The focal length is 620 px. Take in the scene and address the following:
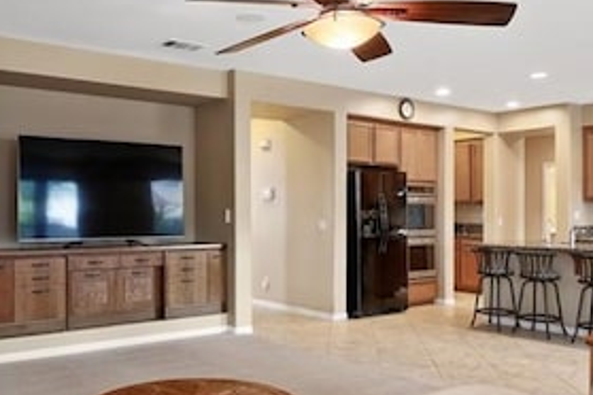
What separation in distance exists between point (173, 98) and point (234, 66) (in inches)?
28.1

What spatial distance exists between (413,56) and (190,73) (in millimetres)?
2064

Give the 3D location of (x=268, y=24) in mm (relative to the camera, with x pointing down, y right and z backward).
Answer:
(-1259, -220, -4540)

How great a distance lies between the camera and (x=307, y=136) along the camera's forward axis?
24.3ft

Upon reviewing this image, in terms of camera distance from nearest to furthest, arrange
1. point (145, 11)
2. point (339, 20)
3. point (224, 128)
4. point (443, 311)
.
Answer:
point (339, 20)
point (145, 11)
point (224, 128)
point (443, 311)

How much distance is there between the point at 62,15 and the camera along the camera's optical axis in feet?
14.2

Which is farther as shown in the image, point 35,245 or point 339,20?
point 35,245

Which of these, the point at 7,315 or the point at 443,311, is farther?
the point at 443,311

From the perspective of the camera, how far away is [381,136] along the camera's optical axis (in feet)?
25.4

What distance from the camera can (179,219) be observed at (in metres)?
6.07

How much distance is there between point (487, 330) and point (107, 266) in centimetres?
385

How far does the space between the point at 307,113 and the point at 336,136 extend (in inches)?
17.1

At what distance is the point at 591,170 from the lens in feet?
27.7

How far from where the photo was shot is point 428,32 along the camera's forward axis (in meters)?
4.91

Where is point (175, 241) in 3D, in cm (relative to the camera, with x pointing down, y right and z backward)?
(45, -126, -626)

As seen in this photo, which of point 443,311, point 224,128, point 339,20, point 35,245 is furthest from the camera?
point 443,311

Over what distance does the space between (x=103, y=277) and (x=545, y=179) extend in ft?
23.6

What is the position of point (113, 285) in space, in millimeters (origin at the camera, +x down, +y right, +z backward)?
(791, -1653, -5428)

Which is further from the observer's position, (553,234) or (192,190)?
(553,234)

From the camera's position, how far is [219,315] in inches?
243

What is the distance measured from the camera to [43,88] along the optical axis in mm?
5482

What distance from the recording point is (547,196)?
9.88 metres

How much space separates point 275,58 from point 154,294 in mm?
2448
